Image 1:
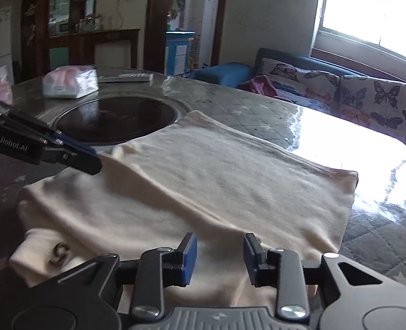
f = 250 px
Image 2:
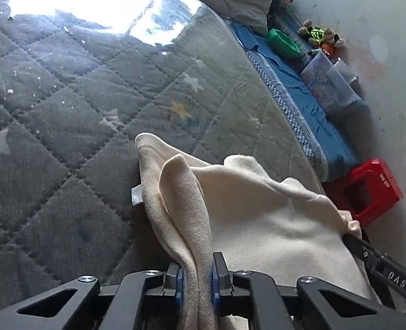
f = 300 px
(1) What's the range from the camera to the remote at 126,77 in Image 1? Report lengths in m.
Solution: 0.64 metres
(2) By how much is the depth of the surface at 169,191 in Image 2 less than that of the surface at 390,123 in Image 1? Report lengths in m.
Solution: 1.22 metres
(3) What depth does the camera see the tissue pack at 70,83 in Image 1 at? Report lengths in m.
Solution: 0.48 metres
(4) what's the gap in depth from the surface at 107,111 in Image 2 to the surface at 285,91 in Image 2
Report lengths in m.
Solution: 1.28 metres
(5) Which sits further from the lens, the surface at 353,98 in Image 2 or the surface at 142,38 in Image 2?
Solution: the surface at 353,98 in Image 2
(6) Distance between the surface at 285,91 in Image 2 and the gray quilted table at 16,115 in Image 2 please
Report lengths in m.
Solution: 1.48 metres
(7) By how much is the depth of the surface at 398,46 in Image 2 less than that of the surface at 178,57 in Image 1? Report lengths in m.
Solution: 1.64 metres
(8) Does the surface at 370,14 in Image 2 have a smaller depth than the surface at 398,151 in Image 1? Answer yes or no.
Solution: no
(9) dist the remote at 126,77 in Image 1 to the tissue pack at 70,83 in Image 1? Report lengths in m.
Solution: 0.19 metres
